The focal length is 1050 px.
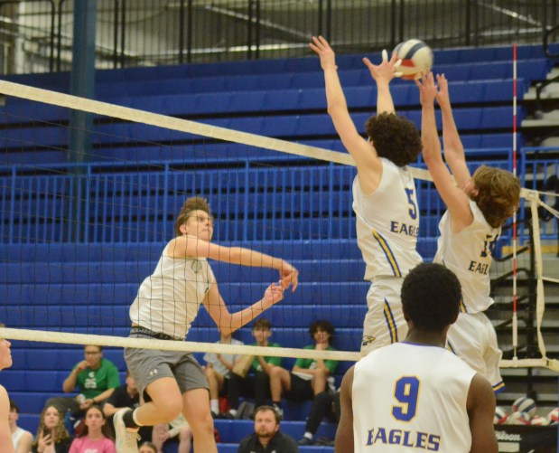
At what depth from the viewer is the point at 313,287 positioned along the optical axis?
13031mm

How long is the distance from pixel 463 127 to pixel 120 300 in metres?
5.68

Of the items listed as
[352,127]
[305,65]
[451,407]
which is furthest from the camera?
[305,65]

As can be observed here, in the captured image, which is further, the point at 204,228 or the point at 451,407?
the point at 204,228

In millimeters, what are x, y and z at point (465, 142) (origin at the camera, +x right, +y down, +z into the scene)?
(2710, -1223, 15320)

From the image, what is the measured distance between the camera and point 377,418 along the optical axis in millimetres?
4113

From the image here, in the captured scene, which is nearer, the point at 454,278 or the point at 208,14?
the point at 454,278

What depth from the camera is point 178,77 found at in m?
18.7

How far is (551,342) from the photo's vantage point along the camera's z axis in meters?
12.1

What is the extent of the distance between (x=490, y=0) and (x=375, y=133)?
13.6m

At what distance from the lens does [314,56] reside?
18688 millimetres

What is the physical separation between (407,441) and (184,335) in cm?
343

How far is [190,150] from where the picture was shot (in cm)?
1652

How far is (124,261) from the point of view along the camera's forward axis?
47.0 feet

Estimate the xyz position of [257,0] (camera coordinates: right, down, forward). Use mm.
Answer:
(-384, -3998, 18625)

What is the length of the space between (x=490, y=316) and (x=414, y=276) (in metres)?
8.24

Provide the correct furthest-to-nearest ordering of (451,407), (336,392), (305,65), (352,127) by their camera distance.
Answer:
(305,65), (336,392), (352,127), (451,407)

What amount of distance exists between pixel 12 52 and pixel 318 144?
25.9 ft

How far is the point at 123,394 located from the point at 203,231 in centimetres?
559

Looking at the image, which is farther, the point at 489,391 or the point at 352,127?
the point at 352,127

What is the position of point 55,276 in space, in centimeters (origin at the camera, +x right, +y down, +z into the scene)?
(-313, 69, 1471)

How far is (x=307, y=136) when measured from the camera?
16.4 m

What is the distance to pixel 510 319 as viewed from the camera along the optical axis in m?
11.2
